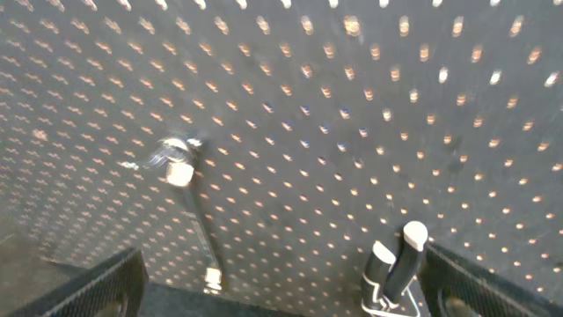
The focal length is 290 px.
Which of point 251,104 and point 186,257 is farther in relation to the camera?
point 186,257

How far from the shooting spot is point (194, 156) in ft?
0.750

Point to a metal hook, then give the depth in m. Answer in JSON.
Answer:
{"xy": [177, 163], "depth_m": 0.210}

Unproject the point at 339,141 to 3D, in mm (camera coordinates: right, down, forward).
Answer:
(44, -12, 195)

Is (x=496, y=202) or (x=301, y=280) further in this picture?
(x=301, y=280)

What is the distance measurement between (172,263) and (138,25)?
0.859 ft

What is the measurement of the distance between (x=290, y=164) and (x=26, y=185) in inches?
12.08

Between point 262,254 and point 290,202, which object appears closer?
point 290,202

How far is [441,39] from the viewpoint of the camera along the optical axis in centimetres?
14.9

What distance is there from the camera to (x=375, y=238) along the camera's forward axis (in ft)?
0.775

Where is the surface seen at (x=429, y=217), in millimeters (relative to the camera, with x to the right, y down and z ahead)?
(116, 43, 213)

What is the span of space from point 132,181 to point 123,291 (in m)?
0.201

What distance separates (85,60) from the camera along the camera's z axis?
0.206 metres

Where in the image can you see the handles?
(396,270)

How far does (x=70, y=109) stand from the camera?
9.27 inches

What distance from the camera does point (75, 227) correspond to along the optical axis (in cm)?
34.2

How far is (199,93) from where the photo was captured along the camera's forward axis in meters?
0.199

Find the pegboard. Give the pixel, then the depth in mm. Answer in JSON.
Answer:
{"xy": [352, 105], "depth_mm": 179}

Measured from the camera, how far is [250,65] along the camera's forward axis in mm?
180

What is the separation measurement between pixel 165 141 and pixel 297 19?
0.451ft
